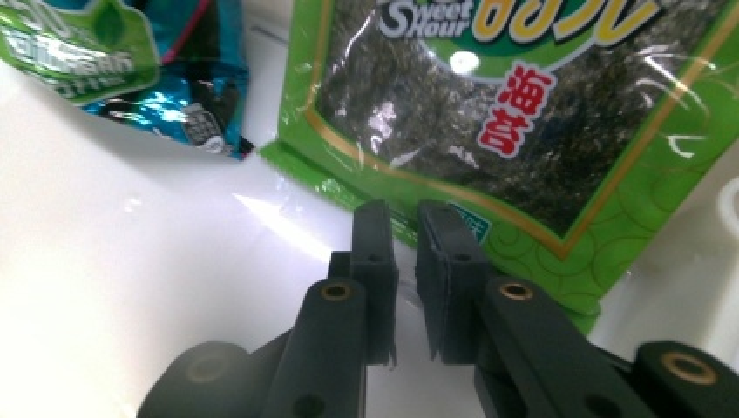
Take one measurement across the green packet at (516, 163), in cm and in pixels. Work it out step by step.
Physical size ≈ 11.6 cm
Endpoints: (274, 163), (711, 163)
Apparent size = 711 - 274 = 437 px
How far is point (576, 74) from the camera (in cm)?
8.2
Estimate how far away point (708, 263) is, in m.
0.078
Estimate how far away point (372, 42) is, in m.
0.102
